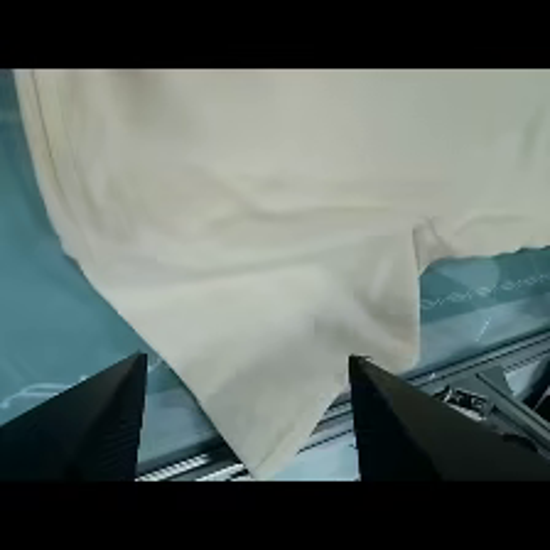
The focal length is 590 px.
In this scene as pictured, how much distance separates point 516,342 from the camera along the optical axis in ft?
1.735

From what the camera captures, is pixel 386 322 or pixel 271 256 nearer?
pixel 271 256

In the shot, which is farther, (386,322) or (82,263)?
(386,322)

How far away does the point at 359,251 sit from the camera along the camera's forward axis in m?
0.312

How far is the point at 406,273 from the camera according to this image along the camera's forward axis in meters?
0.350

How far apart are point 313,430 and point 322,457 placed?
0.046 metres

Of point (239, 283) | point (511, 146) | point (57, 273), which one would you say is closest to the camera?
point (57, 273)

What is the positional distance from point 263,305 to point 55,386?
105 millimetres

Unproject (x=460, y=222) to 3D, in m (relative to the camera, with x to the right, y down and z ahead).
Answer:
(0.124, -0.038, 0.358)

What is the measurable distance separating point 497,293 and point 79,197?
346mm

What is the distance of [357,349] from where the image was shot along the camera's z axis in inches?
14.43

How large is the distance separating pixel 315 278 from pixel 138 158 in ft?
0.415

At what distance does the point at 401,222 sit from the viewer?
320mm

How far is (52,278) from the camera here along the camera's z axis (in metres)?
0.215

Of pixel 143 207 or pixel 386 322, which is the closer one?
pixel 143 207

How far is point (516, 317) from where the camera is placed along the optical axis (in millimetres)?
497

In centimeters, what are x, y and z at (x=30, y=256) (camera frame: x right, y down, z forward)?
(-7.8, -1.0, 20.5)

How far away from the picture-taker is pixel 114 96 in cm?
19.1

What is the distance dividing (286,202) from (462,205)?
5.53 inches

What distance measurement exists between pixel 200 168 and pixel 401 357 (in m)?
0.235

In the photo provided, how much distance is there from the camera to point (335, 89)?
24.1cm

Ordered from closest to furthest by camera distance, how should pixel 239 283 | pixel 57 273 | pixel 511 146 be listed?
pixel 57 273 < pixel 239 283 < pixel 511 146

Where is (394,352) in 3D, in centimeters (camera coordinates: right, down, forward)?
(9.2, 4.5, 39.4)
